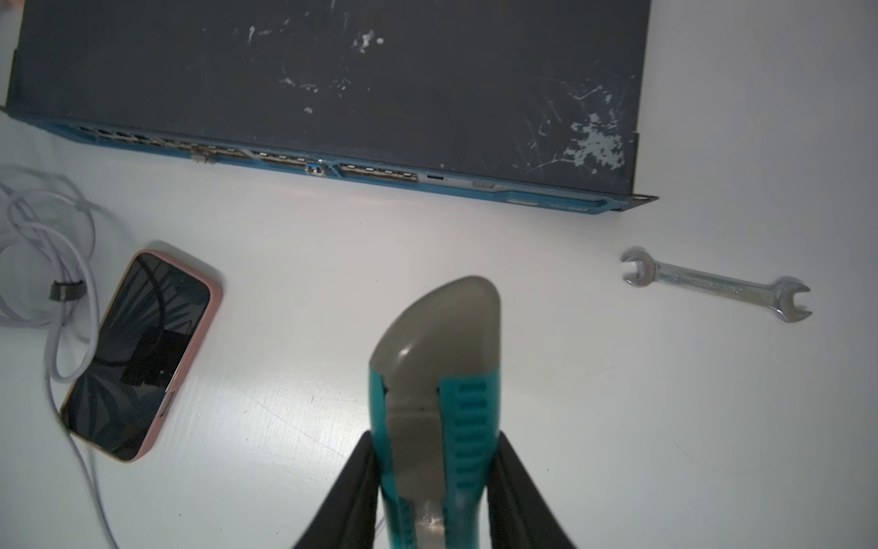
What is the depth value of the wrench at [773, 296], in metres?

approx. 0.247 m

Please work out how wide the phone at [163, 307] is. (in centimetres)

approx. 7.4 cm

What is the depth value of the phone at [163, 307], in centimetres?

approx. 24.4 cm

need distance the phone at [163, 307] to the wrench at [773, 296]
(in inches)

approx. 19.2 in

